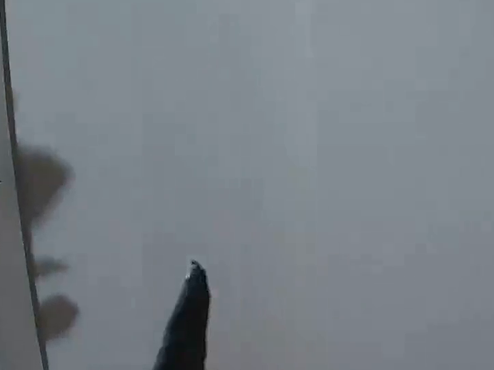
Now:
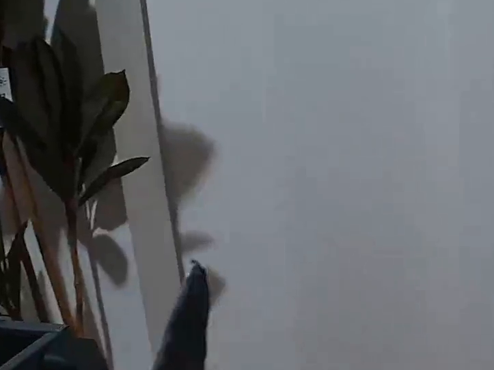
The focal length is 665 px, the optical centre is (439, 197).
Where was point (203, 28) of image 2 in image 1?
[62, 50]
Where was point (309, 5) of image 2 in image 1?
[172, 32]
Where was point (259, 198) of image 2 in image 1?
[116, 225]
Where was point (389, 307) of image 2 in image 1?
[248, 335]
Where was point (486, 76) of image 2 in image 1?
[343, 112]
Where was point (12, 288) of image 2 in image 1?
out of view
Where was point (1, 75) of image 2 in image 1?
out of view
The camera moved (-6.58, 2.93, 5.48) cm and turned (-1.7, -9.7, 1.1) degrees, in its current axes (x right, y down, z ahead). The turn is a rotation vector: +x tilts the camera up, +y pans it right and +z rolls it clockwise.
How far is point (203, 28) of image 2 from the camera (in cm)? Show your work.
Same point in image 1: (62, 50)
Lens distortion: too large to triangulate
Depth by eye ≈ 160.0 cm
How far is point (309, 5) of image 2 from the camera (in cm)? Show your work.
Same point in image 1: (172, 32)
Lens distortion: too large to triangulate
Depth by eye ≈ 154.3 cm
